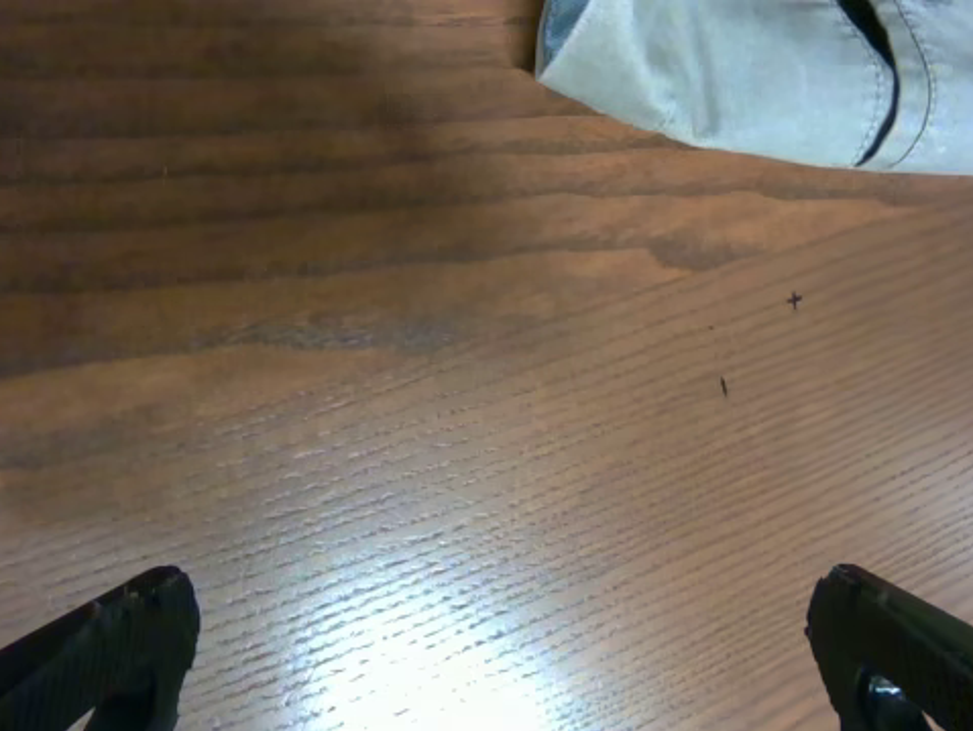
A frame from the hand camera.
The left-right offset of the cloth located at (750, 78) with respect to the end effector is 7 centimetres right.
The cloth located at (750, 78) lies ahead of the gripper tips, along the gripper axis, by 13 centimetres.
In this camera frame, the fingers aim at the cloth located at (750, 78) once they move up.
